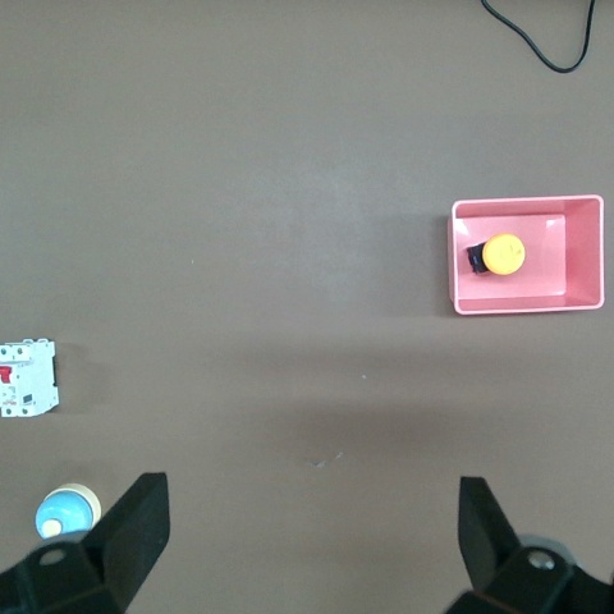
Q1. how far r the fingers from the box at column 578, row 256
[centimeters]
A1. 44.3 centimeters

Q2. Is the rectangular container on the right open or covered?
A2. It is open at the top.

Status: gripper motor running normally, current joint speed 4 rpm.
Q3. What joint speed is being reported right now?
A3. 4 rpm

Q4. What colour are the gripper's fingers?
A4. The gripper's fingers are black.

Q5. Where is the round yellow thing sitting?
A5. It is inside the pink tray.

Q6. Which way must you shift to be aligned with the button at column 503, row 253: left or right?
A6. Right

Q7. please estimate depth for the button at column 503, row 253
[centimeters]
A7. 45.9 centimeters

